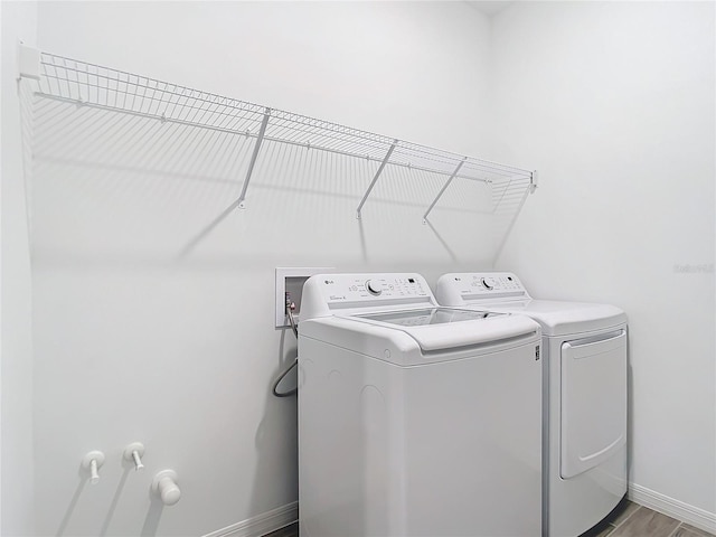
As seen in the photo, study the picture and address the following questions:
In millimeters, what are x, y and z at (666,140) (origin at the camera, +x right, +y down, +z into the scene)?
(1378, -573, 1754)

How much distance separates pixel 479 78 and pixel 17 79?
235 cm

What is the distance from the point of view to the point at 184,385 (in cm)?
148

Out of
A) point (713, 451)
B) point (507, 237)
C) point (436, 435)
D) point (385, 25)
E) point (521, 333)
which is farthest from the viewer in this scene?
point (507, 237)

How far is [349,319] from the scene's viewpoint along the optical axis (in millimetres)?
1451

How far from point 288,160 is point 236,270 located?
539 millimetres

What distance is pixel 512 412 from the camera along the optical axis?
130cm

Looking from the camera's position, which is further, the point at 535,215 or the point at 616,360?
the point at 535,215

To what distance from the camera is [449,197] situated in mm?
2334

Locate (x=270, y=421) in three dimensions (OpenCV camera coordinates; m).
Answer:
(-0.38, 0.65, 1.68)

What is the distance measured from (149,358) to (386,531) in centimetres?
98

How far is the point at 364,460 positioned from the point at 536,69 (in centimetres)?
230

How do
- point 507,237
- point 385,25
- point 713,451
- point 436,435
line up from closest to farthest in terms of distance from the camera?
point 436,435
point 713,451
point 385,25
point 507,237

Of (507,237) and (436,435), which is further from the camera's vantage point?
(507,237)

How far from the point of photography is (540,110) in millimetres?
2264

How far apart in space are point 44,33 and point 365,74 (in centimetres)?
129

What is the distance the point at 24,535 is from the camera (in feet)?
3.63

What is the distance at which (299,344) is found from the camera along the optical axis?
1573mm

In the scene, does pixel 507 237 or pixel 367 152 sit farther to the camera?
pixel 507 237

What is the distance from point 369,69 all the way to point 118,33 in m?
1.12

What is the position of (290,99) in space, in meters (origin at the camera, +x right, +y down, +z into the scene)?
(-0.30, -0.76, 1.75)

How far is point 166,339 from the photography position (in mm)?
1447

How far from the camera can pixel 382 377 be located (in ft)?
3.71
